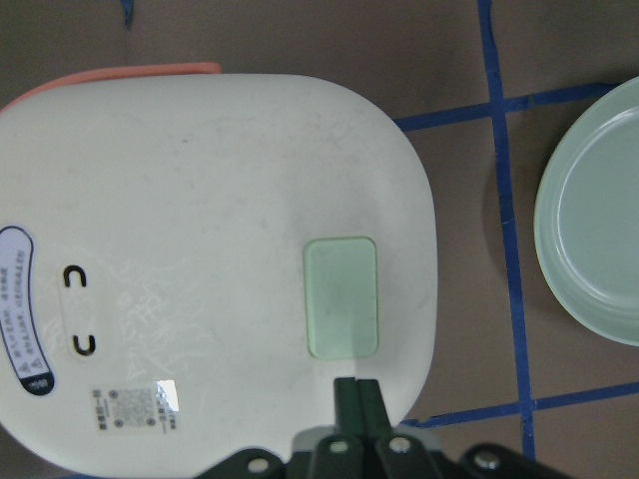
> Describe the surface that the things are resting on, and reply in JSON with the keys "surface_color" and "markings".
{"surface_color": "brown", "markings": "blue tape lines in a grid"}
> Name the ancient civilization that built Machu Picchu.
Machu Picchu was built by the Inca civilization.
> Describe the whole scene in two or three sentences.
A large white rounded object with a pale green rectangle, a label and a sticker on it fills the left side of the view. A pale green plate is partly visible on the right, and the brown surface beneath is marked with lines of blue tape. Part of a dark gripper shows at the bottom edge.
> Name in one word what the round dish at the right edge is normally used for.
Eating
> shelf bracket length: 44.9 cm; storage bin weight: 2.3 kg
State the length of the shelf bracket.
44.9 cm
> Let me know whether the pale green button near (342, 295) is farther from the camera than 10 centimetres. (Y/N)
Y
